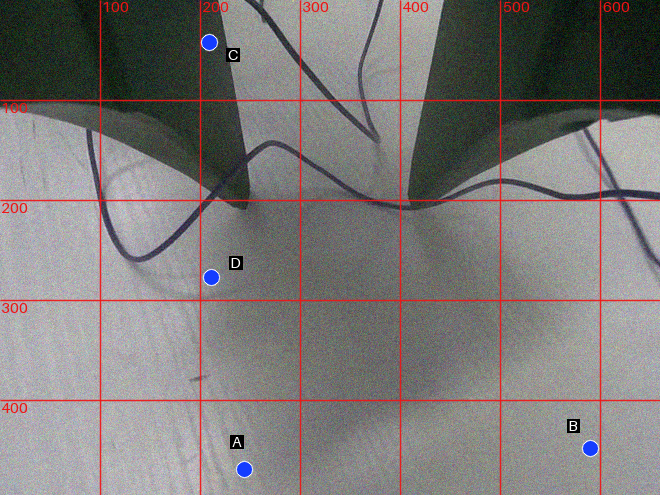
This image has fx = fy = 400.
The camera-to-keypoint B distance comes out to 5.1 inches.
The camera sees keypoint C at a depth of 4.0 inches.
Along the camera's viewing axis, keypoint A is 4.7 inches out.
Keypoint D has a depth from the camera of 5.7 inches.
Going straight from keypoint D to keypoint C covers 3.1 inches.
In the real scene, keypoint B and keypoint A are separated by 4.4 inches, point to point.
